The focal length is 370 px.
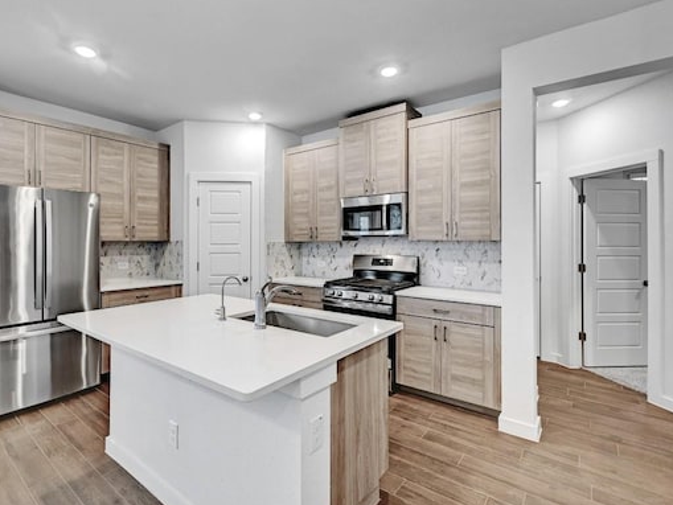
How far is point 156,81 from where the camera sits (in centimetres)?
308

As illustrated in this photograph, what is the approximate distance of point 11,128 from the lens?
9.93ft

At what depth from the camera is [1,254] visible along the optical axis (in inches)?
105

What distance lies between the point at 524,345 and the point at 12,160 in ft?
14.5

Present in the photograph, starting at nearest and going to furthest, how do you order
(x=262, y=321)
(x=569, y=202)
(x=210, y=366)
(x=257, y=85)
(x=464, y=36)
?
(x=210, y=366), (x=262, y=321), (x=464, y=36), (x=257, y=85), (x=569, y=202)

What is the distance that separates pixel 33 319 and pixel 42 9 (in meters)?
2.25

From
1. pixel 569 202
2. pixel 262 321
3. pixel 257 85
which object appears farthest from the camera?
pixel 569 202

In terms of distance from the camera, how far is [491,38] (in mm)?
2576

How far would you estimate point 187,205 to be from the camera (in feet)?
13.3

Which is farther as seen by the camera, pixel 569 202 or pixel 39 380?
pixel 569 202

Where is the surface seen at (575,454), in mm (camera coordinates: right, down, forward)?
(1525, 1293, 2447)

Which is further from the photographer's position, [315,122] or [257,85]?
[315,122]

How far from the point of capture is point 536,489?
2.08 meters

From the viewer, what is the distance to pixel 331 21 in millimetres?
2315

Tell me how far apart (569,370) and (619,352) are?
594 mm

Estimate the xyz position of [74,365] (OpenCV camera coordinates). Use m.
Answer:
(-2.31, 0.99, 3.09)

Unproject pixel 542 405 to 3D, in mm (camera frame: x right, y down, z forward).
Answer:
(1716, 1280, 3180)

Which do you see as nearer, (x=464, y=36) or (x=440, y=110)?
(x=464, y=36)

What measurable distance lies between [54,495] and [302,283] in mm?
2573

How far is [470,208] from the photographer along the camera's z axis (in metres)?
3.22

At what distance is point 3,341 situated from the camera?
269cm

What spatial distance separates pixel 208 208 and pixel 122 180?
94 cm

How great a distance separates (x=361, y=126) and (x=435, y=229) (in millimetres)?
1321
